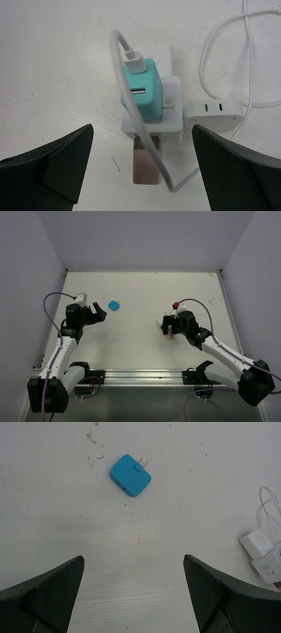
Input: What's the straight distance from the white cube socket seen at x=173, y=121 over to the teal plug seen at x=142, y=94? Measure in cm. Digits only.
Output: 4.7
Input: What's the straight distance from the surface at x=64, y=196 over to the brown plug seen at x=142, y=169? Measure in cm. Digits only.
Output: 7.9
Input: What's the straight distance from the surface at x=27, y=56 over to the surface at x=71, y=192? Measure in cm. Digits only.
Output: 27.4
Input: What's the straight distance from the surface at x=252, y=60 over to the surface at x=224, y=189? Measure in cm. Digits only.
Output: 19.1
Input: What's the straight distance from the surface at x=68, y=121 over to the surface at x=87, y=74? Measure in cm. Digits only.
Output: 7.8
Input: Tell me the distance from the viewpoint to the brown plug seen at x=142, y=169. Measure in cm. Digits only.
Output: 16.2
